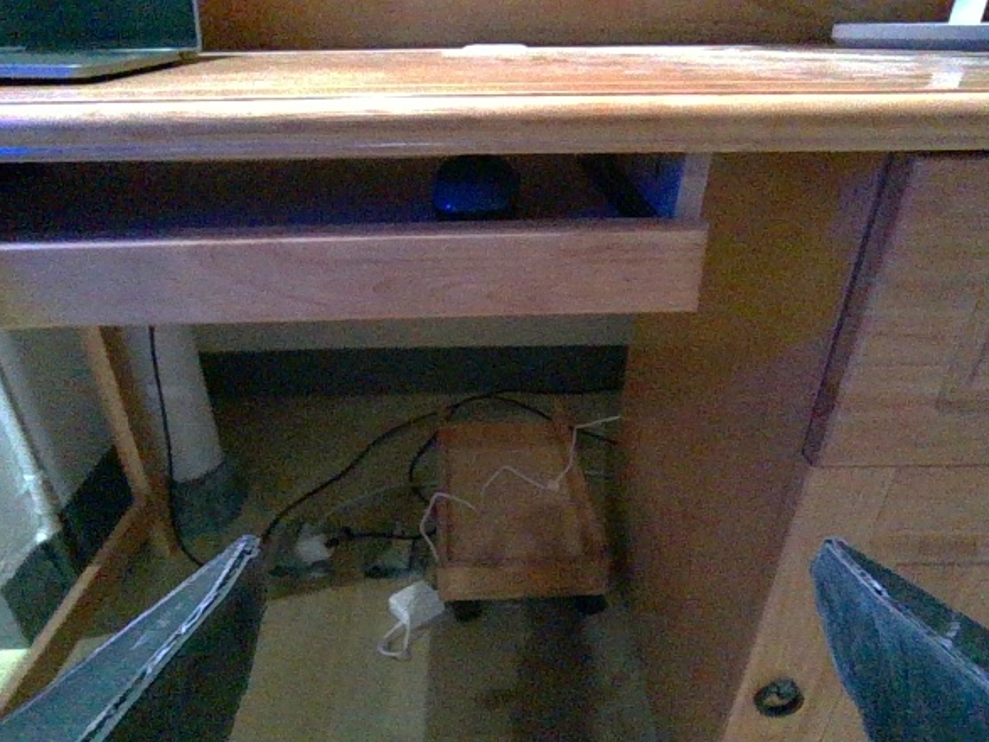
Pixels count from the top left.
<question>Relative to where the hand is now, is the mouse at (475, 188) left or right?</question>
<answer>left</answer>
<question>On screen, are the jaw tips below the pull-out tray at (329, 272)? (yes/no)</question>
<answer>yes</answer>
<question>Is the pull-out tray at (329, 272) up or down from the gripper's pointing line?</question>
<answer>down</answer>
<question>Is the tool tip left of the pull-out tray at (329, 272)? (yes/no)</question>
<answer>no</answer>
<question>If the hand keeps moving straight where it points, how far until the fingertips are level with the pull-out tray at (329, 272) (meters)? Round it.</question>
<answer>0.26 meters</answer>
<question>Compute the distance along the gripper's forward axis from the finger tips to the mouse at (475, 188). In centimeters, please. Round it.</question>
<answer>29 centimeters</answer>
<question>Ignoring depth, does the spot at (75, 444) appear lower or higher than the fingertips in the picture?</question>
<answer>higher</answer>
